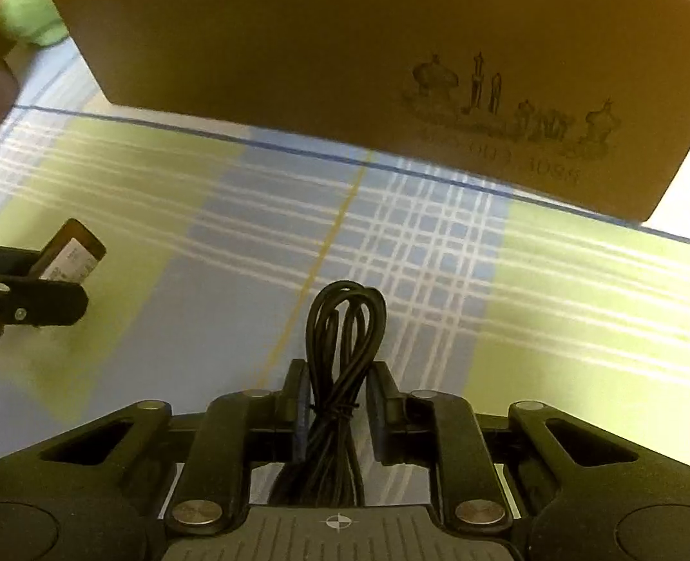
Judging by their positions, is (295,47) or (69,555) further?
(295,47)

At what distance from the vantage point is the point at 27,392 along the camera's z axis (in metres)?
0.193

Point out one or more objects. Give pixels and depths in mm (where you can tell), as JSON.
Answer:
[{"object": "bundled black cable", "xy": [344, 347]}, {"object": "bottle", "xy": [75, 252], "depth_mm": 180}]

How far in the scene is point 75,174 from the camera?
10.36 inches

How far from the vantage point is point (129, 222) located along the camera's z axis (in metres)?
0.238

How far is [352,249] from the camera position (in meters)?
0.215

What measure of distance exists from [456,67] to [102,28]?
0.198m

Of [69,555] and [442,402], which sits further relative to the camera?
[442,402]

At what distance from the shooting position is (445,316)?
0.639 feet

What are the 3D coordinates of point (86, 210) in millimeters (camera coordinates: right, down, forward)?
(-148, -39, 247)

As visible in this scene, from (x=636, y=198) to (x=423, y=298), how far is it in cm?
11.0

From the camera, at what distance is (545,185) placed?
0.209 meters

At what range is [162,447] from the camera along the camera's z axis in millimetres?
81

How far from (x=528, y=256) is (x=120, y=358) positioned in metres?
0.188

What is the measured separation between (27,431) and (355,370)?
0.542 feet

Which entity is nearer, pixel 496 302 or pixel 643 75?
pixel 643 75

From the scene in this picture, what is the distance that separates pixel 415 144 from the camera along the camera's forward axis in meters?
0.223

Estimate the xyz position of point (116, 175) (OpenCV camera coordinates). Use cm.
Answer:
(-13.5, -6.1, 25.7)
